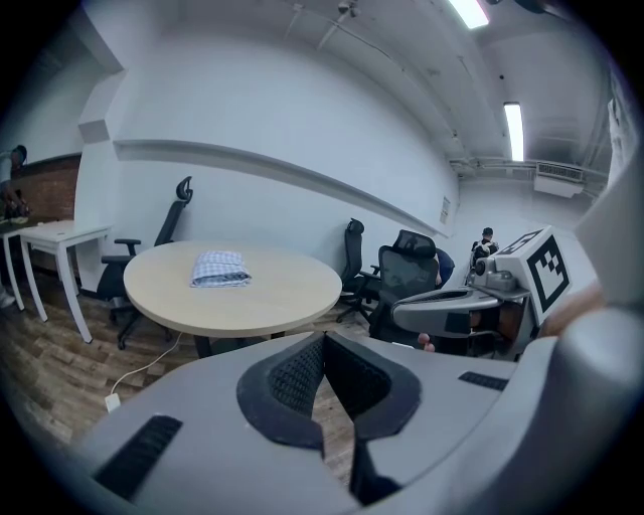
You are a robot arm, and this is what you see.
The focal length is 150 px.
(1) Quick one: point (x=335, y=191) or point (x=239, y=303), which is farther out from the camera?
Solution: point (x=335, y=191)
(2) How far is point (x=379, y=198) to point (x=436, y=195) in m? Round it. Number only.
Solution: 1.7
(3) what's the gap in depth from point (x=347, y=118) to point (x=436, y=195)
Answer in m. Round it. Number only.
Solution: 1.2
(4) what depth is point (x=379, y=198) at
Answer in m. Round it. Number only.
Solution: 1.8
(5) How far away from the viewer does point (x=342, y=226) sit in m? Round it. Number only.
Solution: 1.8
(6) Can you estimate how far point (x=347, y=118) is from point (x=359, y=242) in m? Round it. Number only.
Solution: 1.5
